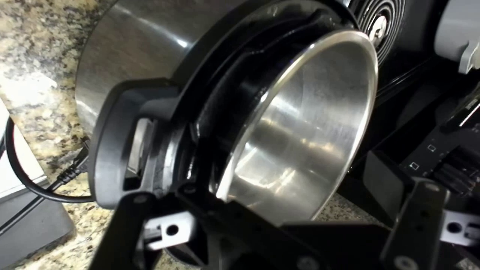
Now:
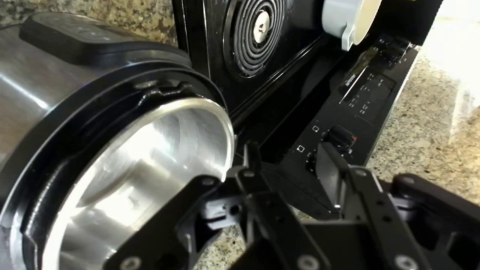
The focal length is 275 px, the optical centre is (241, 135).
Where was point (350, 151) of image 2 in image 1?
[477, 179]
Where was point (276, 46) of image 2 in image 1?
[386, 58]
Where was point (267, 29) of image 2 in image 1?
[382, 35]
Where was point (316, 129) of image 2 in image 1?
[432, 149]
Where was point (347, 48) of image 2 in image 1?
[465, 71]
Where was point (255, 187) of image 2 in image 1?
on the gripper
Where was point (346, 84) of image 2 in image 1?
[467, 107]
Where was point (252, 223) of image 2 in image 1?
on the gripper
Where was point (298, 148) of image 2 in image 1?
[411, 164]
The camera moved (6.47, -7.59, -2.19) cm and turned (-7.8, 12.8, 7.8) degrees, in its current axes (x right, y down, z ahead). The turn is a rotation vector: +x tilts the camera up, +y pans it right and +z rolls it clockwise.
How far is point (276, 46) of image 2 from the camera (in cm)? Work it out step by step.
In image 1: (386, 58)
Lens distortion: small
Corrected for the turn = (386, 58) rotated by (7.8, -12.8, -7.8) degrees = (307, 9)
Shift in y = 9 - 46 = -37 px
Pixels from centre = 9 - 135 = -126 px
Depth = (focal length * move down - pixels from centre * move ahead) / shift = (275 * (-7.59) - (-126) * (-2.19)) / (-37) = (-2087.25 - 275.94) / (-37) = -2363.19 / (-37) = 63.9 cm
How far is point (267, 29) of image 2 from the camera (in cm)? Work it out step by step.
In image 1: (382, 35)
Lens distortion: small
Corrected for the turn = (382, 35) rotated by (7.8, -12.8, -7.8) degrees = (301, -14)
Shift in y = -14 - 29 = -43 px
Pixels from centre = -14 - 135 = -149 px
Depth = (focal length * move down - pixels from centre * move ahead) / shift = (275 * (-7.59) - (-149) * (-2.19)) / (-43) = (-2087.25 - 326.31) / (-43) = -2413.56 / (-43) = 56.1 cm
